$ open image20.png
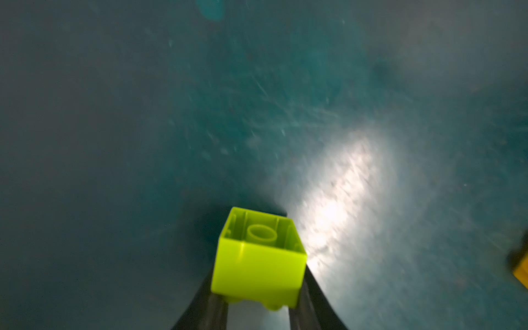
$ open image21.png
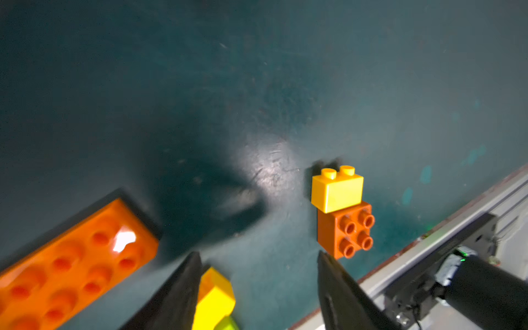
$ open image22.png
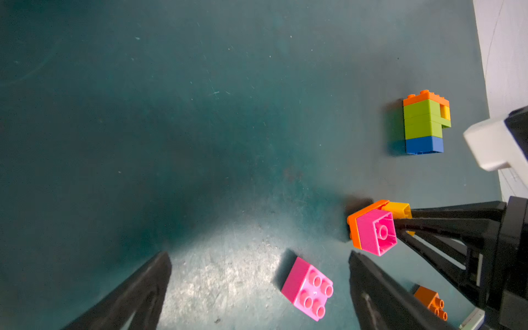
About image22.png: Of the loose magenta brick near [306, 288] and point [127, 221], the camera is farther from the loose magenta brick near [306, 288].
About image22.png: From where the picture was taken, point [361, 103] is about twenty-three centimetres away.
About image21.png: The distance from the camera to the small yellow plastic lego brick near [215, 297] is ten centimetres.
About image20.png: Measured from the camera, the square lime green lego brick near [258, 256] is six centimetres away.
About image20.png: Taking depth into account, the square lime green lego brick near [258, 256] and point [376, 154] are eight centimetres apart.
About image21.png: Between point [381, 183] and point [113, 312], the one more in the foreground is point [113, 312].
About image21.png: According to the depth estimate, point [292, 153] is twelve centimetres from the camera.
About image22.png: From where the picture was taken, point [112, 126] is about eleven centimetres away.
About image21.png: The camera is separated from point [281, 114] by eleven centimetres.
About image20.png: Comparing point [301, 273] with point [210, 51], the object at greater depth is point [210, 51].
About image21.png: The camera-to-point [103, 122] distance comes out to eight centimetres.
